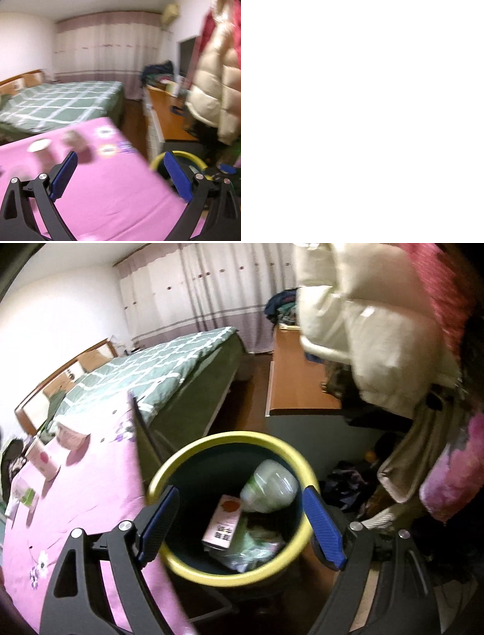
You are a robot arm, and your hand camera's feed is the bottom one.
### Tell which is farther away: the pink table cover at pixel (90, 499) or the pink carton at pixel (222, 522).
The pink carton.

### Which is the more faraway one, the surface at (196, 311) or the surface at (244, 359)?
The surface at (196, 311).

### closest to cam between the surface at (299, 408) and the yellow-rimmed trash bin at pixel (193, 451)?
The yellow-rimmed trash bin at pixel (193, 451).

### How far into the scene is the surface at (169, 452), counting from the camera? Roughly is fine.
75 cm.

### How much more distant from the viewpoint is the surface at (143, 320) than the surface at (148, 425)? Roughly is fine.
176 cm.

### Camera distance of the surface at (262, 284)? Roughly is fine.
189 cm.

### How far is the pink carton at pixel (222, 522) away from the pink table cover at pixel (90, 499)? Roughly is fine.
22 cm.

